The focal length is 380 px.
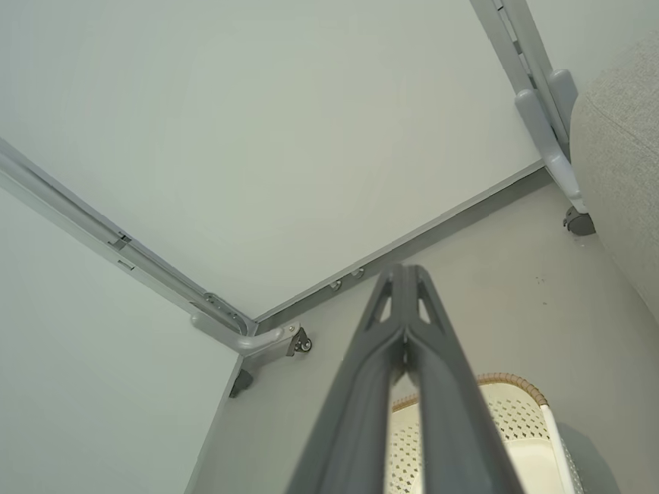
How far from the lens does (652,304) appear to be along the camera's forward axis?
0.335 m

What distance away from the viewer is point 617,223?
336mm

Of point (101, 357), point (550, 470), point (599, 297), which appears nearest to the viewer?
point (550, 470)

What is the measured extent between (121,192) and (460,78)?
810 millimetres

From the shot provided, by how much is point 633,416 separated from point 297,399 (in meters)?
0.700

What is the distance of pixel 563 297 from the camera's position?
58.3 centimetres

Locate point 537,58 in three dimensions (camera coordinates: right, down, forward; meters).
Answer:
(0.378, -0.348, 0.626)

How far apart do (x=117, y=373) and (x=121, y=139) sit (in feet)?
1.632

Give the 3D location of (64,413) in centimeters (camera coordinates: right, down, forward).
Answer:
(-48.3, 30.6, 75.6)

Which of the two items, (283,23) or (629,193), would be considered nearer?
(629,193)

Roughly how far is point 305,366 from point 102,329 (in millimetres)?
454

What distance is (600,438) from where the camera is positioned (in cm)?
42.4

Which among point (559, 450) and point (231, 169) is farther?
point (231, 169)

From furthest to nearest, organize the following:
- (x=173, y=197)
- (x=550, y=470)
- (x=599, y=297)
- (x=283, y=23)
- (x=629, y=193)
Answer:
(x=173, y=197)
(x=283, y=23)
(x=599, y=297)
(x=550, y=470)
(x=629, y=193)

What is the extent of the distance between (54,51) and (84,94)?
0.282 ft

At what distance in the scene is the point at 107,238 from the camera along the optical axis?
100.7 cm

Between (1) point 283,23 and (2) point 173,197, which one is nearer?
(1) point 283,23

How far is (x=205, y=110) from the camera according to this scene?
0.801 m

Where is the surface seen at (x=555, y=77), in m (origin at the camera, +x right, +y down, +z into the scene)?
(0.416, -0.316, 0.628)

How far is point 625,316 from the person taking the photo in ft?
1.607

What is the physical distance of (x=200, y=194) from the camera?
932mm

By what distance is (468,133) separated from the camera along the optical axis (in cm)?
73.6

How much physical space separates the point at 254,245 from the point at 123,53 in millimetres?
483
